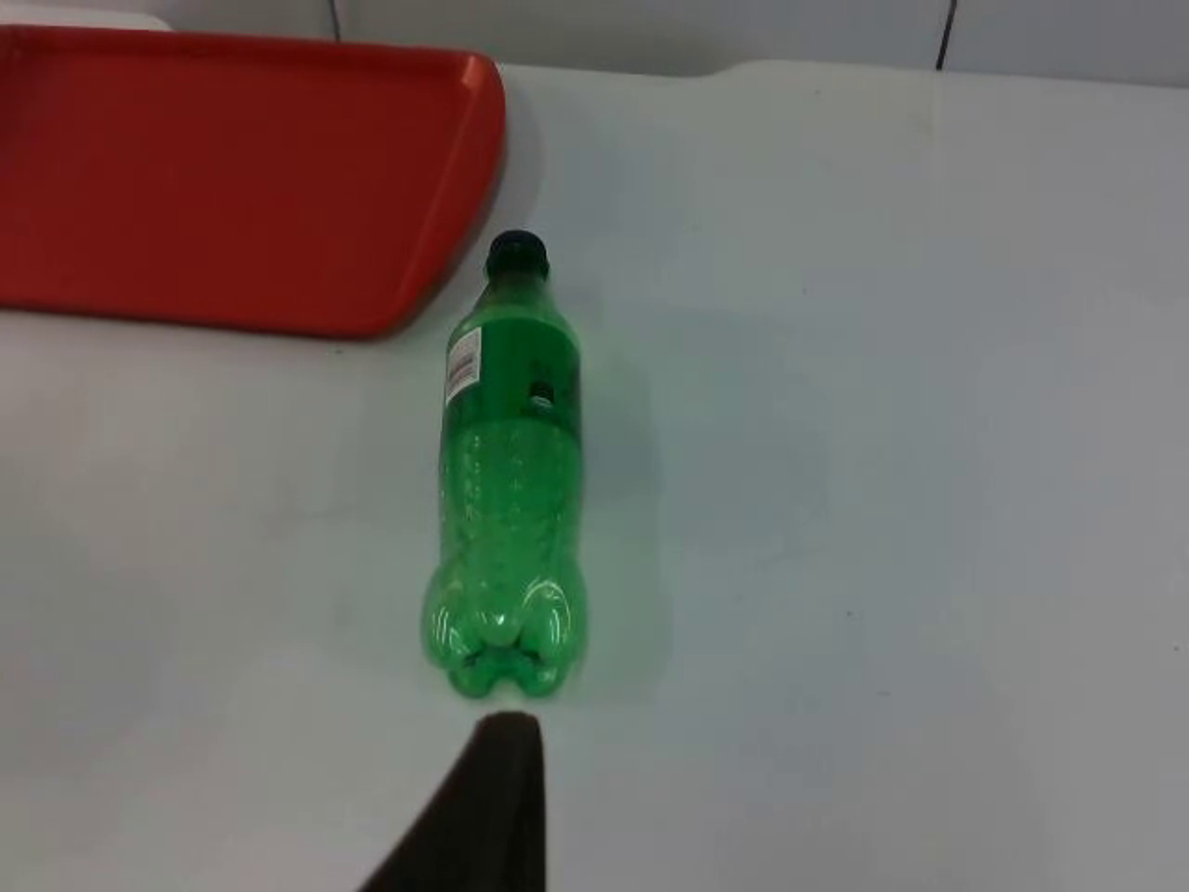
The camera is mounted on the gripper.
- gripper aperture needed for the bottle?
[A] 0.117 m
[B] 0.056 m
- B
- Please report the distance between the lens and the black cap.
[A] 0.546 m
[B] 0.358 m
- A
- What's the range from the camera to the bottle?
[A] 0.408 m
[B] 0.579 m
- A
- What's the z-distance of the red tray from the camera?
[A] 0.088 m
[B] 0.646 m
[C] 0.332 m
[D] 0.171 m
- B
